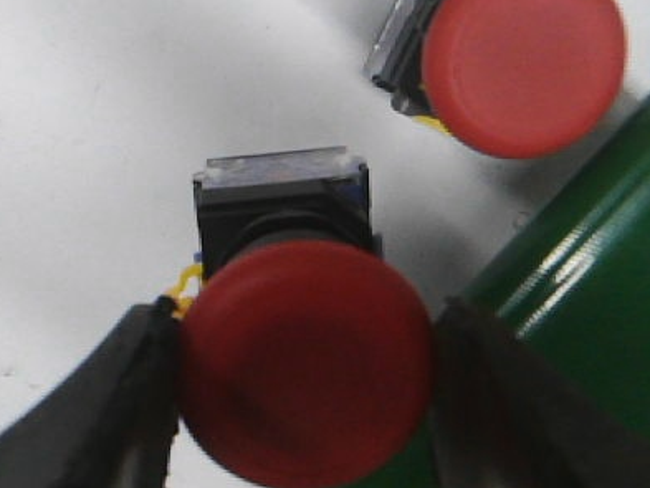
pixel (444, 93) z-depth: 6.1 inches
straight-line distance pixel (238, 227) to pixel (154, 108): 3.2 inches
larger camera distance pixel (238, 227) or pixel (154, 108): Pixel (154, 108)
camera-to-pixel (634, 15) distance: 9.0 inches
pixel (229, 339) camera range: 4.7 inches
